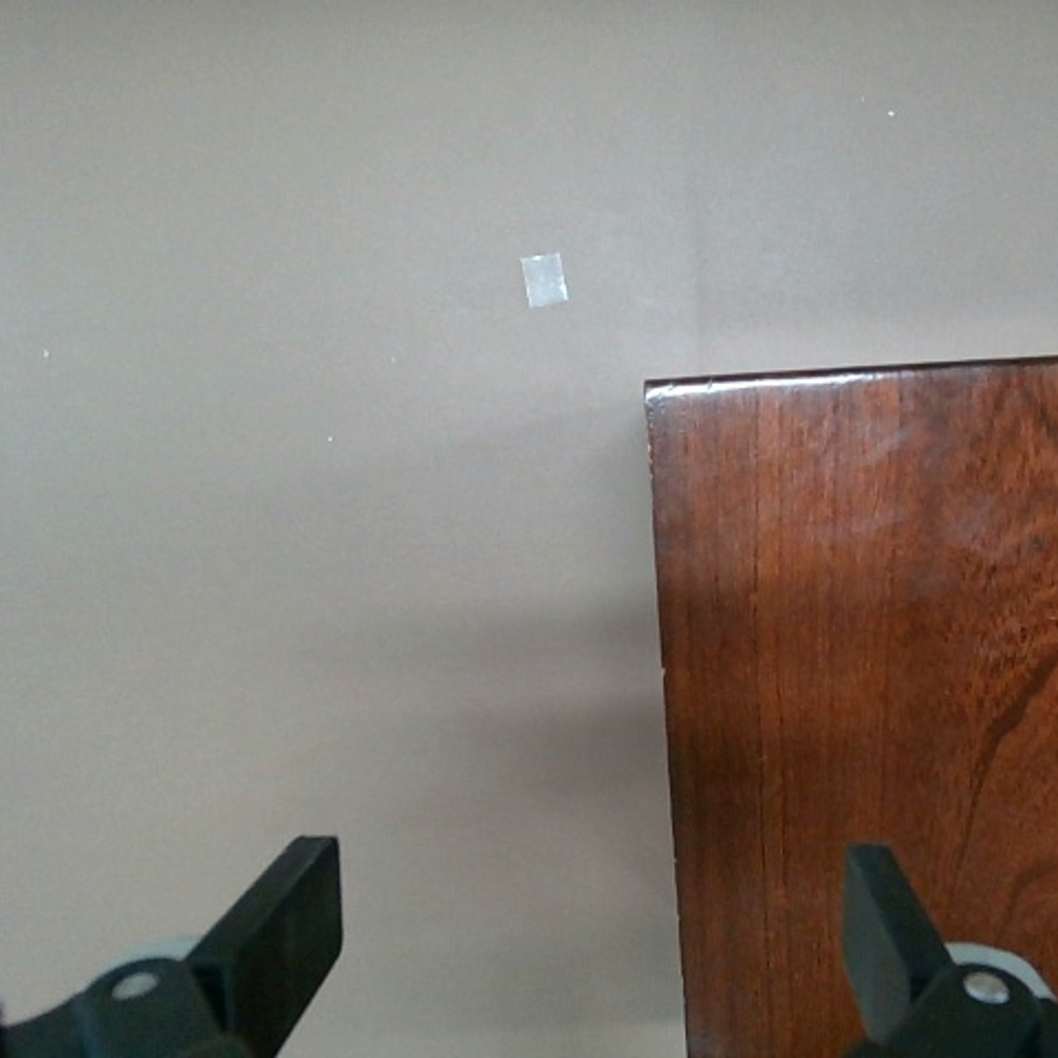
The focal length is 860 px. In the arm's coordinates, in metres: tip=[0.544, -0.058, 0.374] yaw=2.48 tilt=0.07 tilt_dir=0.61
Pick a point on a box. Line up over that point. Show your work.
Box: at (995, 684)
Spot straight below the gripper: (644, 544)
Gap right in the image: about 0.143 m
Gap up in the image: about -0.024 m
Image right, in the arm's axes = (cos(yaw), sin(yaw)) = (cos(2.48), sin(2.48)) = (-0.789, 0.614)
Image up, in the arm's axes = (-sin(yaw), cos(yaw)) = (-0.614, -0.789)
Move = gap right * image right + gap up * image up = 0.143 * (-0.789, 0.614) + (-0.024) * (-0.614, -0.789) = (-0.098, 0.107) m
Goal = tip + move = (0.544, -0.058) + (-0.098, 0.107) = (0.446, 0.049) m
Length of the move = sqrt((-0.098)^2 + 0.107^2) = 0.145 m
Already lined up (within 0.02 m)? 0.145 >= 0.02, so no
